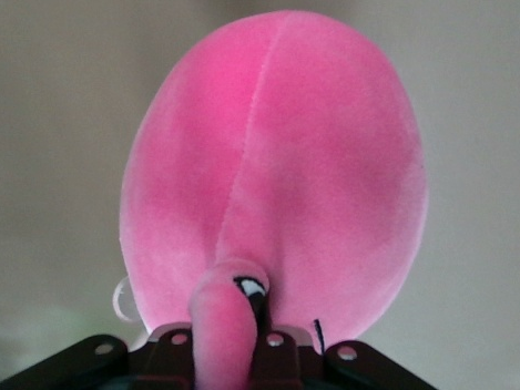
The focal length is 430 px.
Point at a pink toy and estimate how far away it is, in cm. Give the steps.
Location: (275, 171)
Opposite edges: (130, 277), (417, 129)
Size in the image = √((417 − 130)² + (277 − 129)²) = 323 px
Real size ≈ 13.7 cm
Depth = focal length × real size ÷ size in the image = 430 × 13.7 ÷ 323 = 18.2 cm
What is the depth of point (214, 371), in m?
0.103
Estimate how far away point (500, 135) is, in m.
0.393
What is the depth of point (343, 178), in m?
0.169
